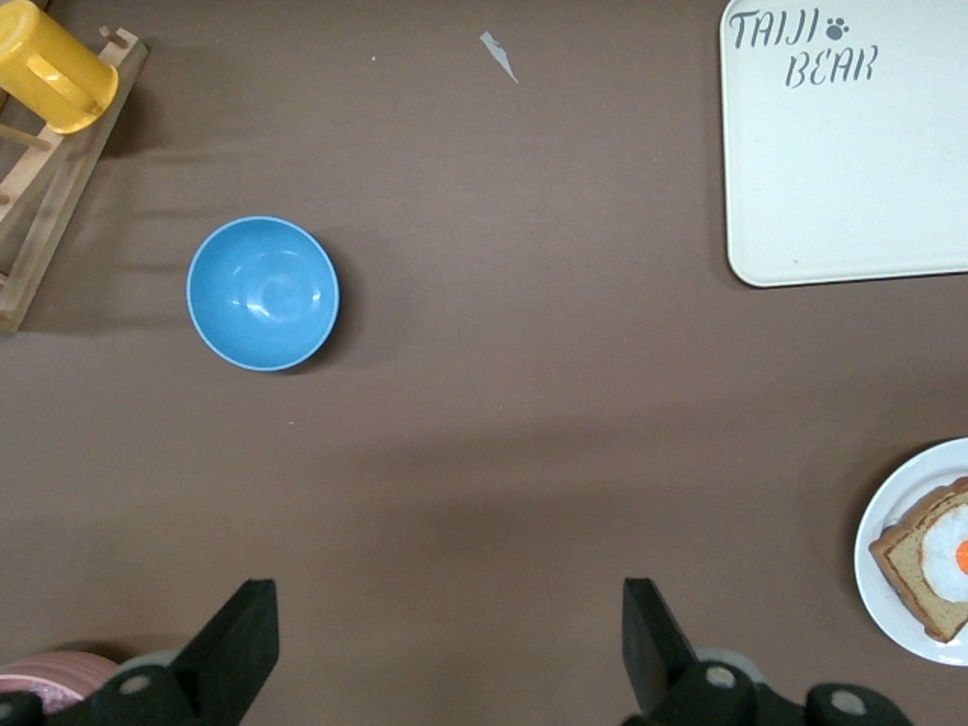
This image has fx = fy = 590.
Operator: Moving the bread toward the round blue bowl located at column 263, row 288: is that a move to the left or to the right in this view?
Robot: left
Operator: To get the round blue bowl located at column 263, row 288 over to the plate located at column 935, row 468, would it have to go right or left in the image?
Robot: right
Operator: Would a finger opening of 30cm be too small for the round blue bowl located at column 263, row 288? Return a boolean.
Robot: false
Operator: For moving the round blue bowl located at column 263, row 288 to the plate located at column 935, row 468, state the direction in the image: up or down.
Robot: down
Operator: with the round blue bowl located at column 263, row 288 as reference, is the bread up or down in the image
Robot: down
